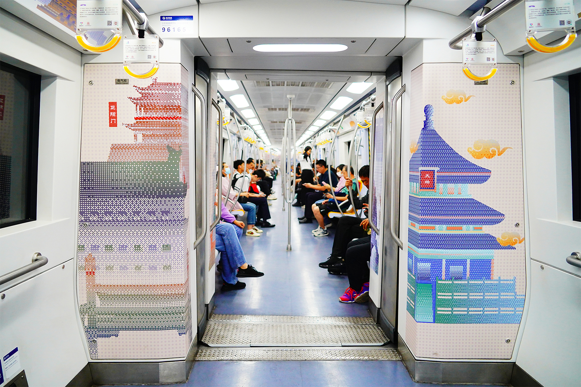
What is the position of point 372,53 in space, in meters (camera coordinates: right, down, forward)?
(0.63, -1.08, 2.72)

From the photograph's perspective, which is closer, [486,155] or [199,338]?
[486,155]

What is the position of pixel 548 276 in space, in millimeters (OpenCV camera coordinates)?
(1652, 532, 2256)

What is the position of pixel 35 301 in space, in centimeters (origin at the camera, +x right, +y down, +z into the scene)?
(-141, 60, 194)

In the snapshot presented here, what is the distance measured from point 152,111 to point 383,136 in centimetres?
189

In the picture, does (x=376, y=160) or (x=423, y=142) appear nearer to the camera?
(x=423, y=142)

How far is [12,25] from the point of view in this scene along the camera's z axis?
1722mm

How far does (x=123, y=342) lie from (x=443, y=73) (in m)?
2.85

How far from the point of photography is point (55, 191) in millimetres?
2154

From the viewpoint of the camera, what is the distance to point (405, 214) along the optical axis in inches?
106

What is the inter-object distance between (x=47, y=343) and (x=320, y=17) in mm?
2624

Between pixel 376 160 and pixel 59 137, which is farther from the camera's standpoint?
pixel 376 160

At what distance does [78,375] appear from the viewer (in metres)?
2.28

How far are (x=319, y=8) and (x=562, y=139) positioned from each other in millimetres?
1761

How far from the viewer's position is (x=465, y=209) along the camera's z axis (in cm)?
241

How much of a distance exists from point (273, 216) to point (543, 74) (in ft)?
26.1

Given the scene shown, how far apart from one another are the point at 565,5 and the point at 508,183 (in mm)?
1241

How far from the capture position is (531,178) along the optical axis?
2375 millimetres

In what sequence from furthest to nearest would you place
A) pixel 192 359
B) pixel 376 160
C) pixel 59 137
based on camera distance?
pixel 376 160, pixel 192 359, pixel 59 137

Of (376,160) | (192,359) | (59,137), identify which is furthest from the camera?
(376,160)

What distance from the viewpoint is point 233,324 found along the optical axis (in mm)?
3289

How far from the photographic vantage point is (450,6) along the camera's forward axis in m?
2.27

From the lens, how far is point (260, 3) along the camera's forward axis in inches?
93.7
